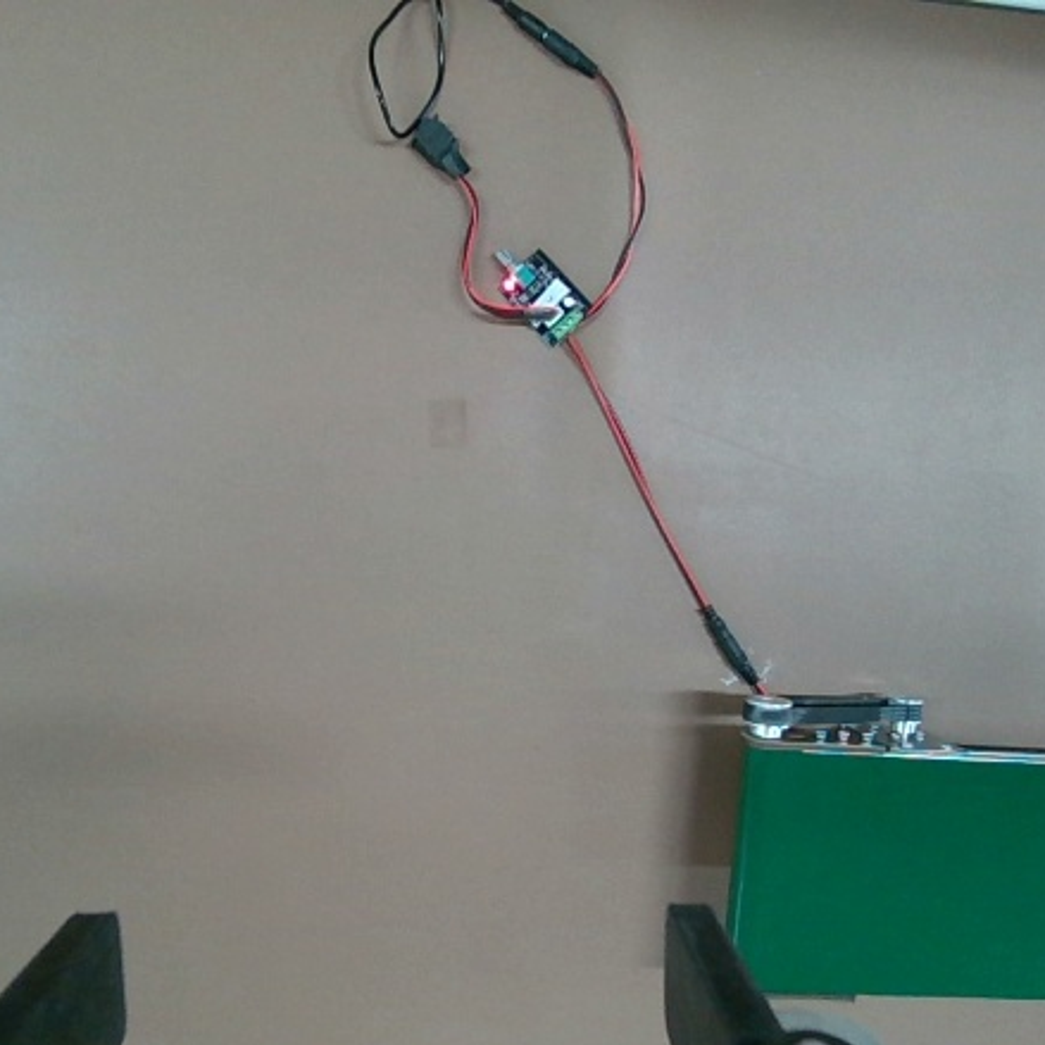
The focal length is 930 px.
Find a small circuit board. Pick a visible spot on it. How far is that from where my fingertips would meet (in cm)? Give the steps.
Where the fingertips would meet: at (399, 930), depth: about 16.4 cm
Small circuit board: at (536, 284), depth: about 55.6 cm
Ahead = object depth - fingertip depth = 55.6 - 16.4 = 39.2 cm
Right of the fingertips: about 5.8 cm
Down from the fingertips: about -24.2 cm
Straight-line distance = sqrt(ahead^2 + right^2 + down^2) = sqrt(39.2^2 + 5.8^2 + (-24.2)^2) = 46.4 cm
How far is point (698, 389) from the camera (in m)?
0.58
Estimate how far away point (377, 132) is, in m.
0.55
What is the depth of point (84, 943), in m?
0.14
